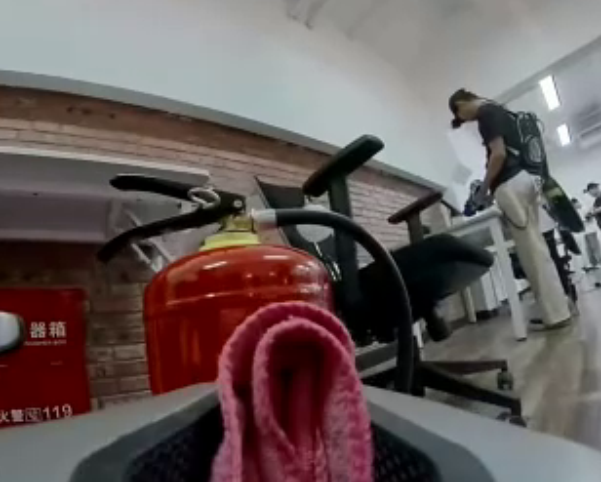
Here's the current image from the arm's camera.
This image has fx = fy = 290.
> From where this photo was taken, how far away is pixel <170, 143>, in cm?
127.7 centimetres
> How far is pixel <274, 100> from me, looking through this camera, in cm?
162.6 centimetres
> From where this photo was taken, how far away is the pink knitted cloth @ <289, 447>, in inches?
3.4 inches
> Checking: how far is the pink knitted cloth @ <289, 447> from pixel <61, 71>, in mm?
1547 millimetres
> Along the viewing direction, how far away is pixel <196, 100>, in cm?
130.0 centimetres
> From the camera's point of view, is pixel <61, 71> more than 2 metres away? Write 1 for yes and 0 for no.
0
